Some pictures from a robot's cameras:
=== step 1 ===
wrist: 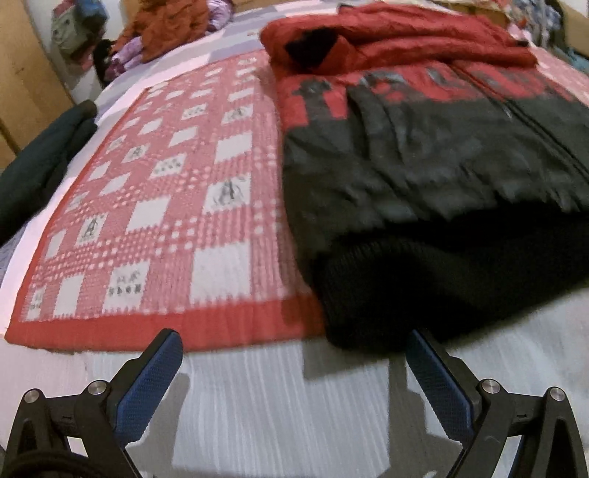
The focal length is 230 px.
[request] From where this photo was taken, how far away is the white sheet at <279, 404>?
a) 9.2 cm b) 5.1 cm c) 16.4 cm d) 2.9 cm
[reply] a
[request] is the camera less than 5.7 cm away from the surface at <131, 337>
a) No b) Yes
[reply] a
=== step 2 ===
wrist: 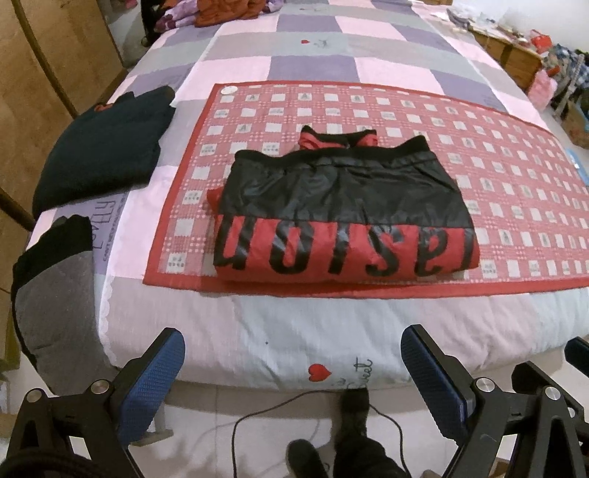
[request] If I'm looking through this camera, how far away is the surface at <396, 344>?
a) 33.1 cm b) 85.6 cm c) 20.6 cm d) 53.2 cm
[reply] a
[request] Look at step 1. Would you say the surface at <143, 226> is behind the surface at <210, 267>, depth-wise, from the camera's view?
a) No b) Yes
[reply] b
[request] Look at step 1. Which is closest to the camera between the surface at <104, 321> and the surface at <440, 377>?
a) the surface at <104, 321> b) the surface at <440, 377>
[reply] b
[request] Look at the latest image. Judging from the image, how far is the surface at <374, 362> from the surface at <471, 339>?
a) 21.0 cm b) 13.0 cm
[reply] a
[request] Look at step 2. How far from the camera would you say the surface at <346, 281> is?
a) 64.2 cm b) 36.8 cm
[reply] b
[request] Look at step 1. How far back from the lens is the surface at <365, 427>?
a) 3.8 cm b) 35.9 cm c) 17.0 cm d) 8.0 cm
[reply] d
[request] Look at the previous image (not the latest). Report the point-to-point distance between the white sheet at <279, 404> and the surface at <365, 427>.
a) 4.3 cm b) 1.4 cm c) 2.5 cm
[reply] a
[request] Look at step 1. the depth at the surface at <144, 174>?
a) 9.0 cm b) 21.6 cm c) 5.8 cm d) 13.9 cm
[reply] b
